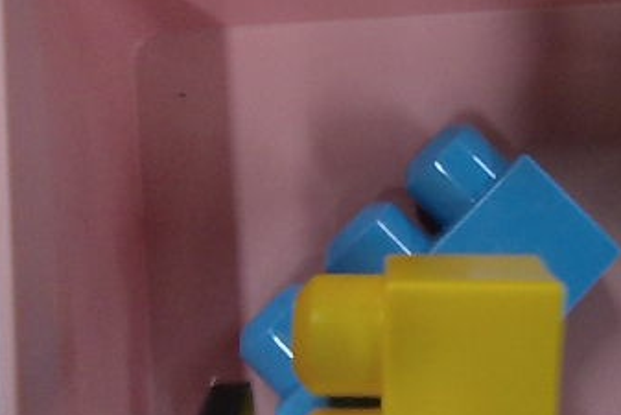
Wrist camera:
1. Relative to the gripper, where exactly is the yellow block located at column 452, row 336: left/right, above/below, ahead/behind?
Left by 0.1 inches, then up by 0.8 inches, then back by 0.7 inches
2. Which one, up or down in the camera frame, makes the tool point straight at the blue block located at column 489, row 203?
Up
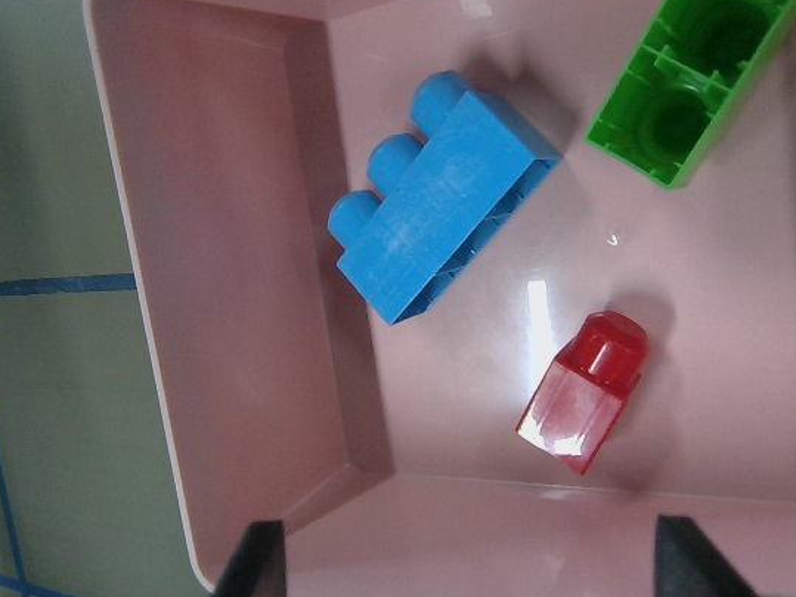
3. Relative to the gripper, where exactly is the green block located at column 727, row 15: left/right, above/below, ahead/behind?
Right by 3.3 inches, then up by 5.4 inches, then forward by 2.7 inches
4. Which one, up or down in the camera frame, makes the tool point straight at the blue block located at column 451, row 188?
Up
